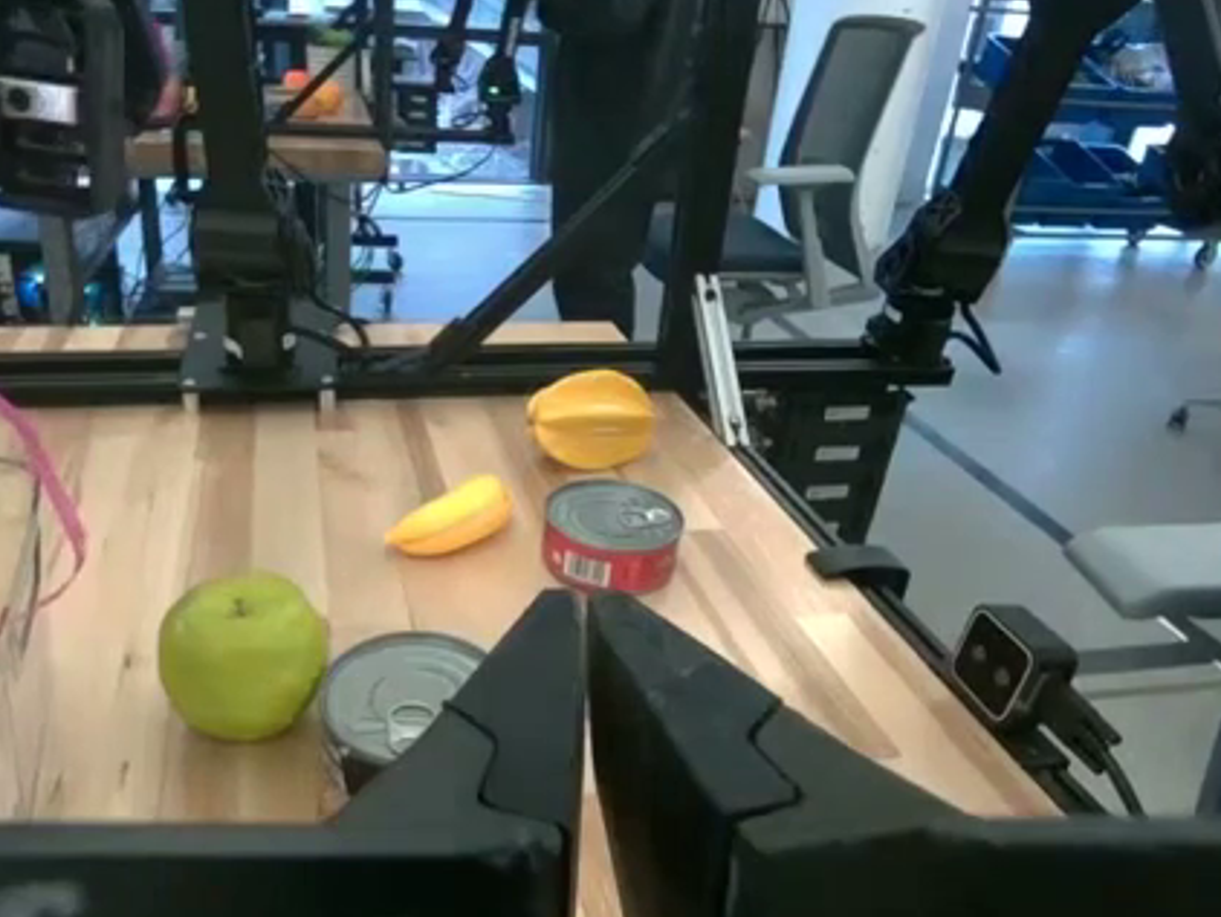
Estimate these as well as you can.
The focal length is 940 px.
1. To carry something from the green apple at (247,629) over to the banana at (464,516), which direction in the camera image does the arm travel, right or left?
right
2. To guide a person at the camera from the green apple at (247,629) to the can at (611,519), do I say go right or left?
right
